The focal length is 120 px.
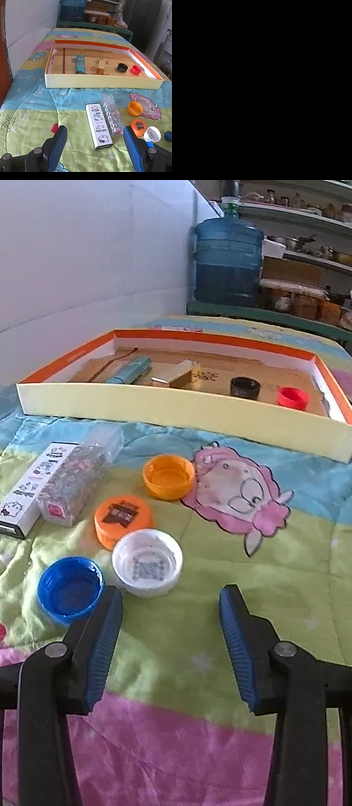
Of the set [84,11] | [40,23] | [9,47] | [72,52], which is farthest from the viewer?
[84,11]

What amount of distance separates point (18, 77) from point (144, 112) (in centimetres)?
29.5

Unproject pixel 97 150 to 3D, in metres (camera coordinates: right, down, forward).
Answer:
(0.015, 0.090, 0.143)

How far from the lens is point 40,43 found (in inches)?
17.97

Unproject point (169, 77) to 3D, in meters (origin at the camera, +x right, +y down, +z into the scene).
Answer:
(1.093, -0.144, 1.223)

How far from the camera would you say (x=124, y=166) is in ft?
0.406

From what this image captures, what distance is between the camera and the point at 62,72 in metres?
0.277

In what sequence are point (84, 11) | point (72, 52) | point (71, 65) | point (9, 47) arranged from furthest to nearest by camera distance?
point (84, 11) > point (72, 52) > point (71, 65) > point (9, 47)

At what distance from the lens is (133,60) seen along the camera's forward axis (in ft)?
1.326

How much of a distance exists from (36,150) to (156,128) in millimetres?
188

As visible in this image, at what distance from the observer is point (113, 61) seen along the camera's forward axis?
36.1cm

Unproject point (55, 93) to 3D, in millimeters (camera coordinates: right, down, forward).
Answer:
(-60, 14, 221)

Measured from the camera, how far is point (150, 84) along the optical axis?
27.0 cm

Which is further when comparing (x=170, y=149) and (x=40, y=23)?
(x=40, y=23)

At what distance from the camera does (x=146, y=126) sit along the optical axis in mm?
168

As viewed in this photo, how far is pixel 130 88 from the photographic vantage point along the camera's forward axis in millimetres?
267

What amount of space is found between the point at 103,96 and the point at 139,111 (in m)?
0.079

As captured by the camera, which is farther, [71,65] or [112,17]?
[112,17]

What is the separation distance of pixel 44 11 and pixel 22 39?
11.17 inches

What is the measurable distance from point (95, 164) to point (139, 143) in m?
0.080

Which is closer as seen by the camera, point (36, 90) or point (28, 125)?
point (28, 125)

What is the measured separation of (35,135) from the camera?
0.146 metres

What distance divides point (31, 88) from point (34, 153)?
176mm
